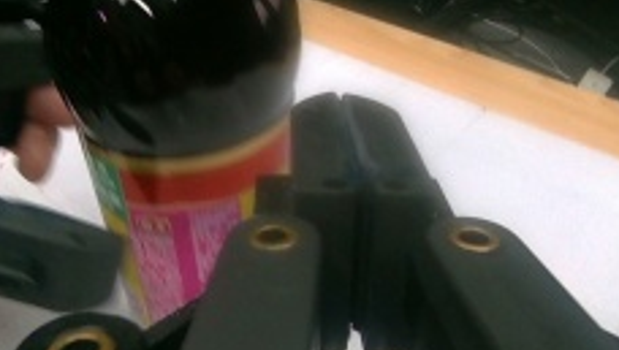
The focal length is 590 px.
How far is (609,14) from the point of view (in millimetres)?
1631

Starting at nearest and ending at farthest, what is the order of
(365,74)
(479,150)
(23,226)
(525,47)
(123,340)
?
(123,340) → (23,226) → (479,150) → (365,74) → (525,47)

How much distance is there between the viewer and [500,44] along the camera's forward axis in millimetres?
1846

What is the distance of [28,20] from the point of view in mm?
211

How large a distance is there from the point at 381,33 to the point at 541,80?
0.451 ft

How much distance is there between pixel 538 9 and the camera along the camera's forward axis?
6.130 feet

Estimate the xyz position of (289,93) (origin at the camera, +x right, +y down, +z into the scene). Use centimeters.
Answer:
(-0.5, -2.1, 15.2)

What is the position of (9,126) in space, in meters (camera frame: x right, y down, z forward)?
(-0.112, -0.018, 0.216)

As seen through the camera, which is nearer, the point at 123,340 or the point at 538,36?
the point at 123,340

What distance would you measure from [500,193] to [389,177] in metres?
0.264

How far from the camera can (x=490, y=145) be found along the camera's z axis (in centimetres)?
36.2

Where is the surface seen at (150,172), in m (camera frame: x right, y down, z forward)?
(-0.039, -0.001, 0.145)

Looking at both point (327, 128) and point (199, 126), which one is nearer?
point (327, 128)

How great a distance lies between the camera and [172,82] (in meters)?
0.130

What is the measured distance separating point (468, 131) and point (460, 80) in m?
0.092

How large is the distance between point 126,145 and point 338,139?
0.068 m

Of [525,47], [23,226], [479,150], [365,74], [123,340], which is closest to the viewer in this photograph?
[123,340]

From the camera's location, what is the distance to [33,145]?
0.220 m

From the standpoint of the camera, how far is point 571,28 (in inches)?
69.90

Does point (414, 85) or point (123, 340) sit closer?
point (123, 340)

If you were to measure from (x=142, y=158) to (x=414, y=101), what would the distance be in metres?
0.281

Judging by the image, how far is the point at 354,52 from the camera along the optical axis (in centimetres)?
48.1

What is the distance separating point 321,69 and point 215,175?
11.50 inches
